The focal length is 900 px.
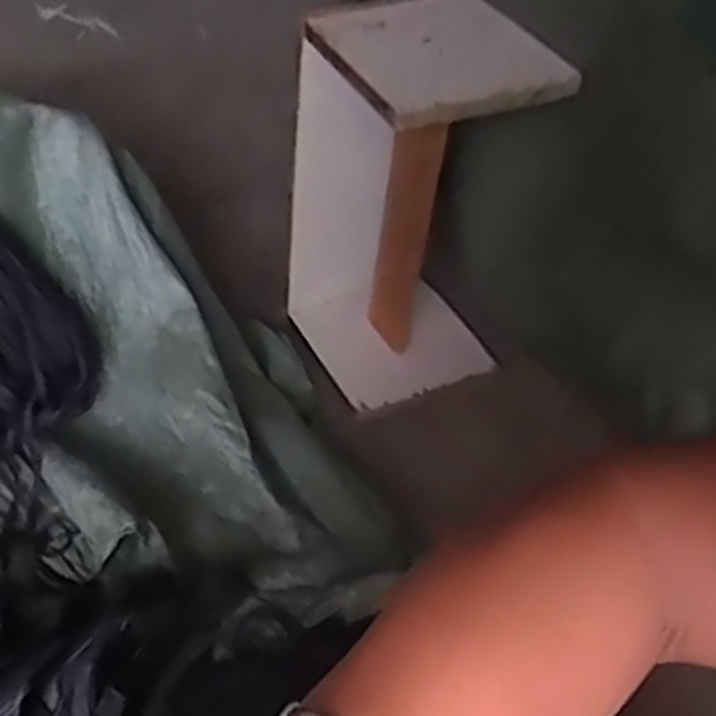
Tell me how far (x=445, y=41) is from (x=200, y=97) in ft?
3.413

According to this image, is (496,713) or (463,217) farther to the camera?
(463,217)

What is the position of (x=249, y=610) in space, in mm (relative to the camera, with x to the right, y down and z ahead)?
(-108, 253, 878)

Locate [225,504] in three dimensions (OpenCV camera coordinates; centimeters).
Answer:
(-14.2, 15.7, 94.9)

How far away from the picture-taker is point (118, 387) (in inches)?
38.38

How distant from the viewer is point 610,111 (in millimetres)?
873

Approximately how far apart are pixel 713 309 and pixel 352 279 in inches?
17.16

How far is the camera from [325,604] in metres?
0.874

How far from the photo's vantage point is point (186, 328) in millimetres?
978

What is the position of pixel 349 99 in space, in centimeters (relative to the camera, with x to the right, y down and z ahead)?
(-1.0, -27.2, 97.2)

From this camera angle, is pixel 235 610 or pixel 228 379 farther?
pixel 228 379

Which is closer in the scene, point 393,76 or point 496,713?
point 496,713

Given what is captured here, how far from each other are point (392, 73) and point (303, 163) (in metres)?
0.158

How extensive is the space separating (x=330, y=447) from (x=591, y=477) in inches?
12.06

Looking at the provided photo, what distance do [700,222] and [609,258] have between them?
140 millimetres

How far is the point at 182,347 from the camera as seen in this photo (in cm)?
97.7

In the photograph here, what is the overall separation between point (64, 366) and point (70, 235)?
17.0 centimetres

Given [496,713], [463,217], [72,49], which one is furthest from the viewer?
[72,49]

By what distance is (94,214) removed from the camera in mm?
956

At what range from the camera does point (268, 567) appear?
92.7 centimetres

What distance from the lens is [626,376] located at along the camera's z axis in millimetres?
1048

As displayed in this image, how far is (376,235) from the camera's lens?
113.2 cm

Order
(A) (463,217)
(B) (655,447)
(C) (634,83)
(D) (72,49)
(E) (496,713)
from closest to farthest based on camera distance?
1. (E) (496,713)
2. (C) (634,83)
3. (B) (655,447)
4. (A) (463,217)
5. (D) (72,49)
